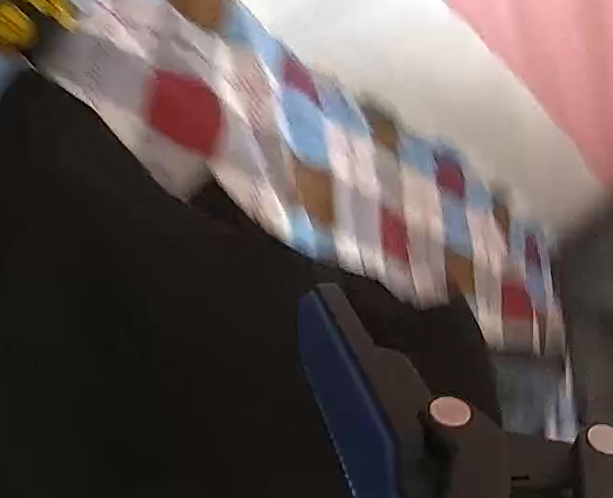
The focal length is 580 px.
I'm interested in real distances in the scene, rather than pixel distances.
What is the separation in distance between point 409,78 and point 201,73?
12.13 inches

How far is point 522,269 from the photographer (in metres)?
0.92

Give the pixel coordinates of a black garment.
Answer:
(140,249)

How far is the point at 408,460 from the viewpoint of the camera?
0.264 ft

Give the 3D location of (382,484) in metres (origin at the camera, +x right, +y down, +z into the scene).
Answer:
(0.013, 0.035, 0.081)

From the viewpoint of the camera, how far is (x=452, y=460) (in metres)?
0.08

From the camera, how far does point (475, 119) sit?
0.75 metres

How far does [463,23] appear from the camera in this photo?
618 mm

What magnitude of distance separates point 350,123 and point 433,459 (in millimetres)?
598

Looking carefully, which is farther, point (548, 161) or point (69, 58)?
point (548, 161)

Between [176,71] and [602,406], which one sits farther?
[602,406]

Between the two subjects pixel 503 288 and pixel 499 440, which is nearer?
pixel 499 440

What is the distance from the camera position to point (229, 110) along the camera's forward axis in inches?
18.68

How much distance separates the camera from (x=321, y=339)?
112 mm

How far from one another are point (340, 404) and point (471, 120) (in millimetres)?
711

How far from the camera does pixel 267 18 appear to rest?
0.57 meters

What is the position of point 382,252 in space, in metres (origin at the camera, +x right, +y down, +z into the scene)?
(0.081, 0.006, 0.610)

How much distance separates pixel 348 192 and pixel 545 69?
0.34 metres
